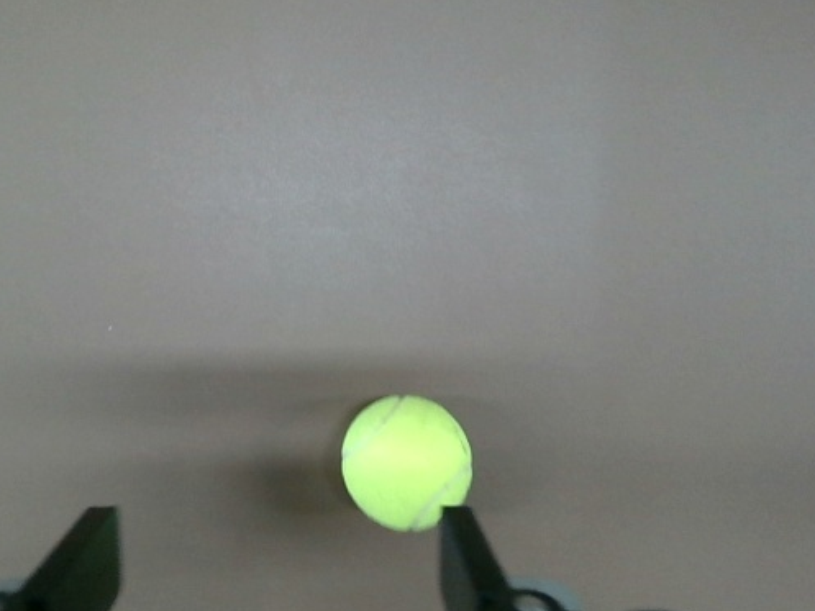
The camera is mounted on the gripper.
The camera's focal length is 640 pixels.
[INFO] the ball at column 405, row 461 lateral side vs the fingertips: right
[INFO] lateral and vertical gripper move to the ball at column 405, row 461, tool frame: 5.0 centimeters right; 3.0 centimeters down
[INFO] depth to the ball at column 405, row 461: 29.3 centimeters
